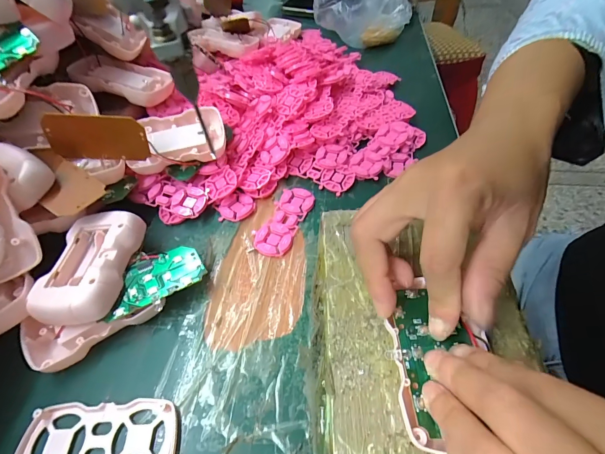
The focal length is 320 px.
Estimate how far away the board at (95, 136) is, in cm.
25.3
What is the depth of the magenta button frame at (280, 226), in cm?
28.3
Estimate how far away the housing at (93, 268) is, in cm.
22.8
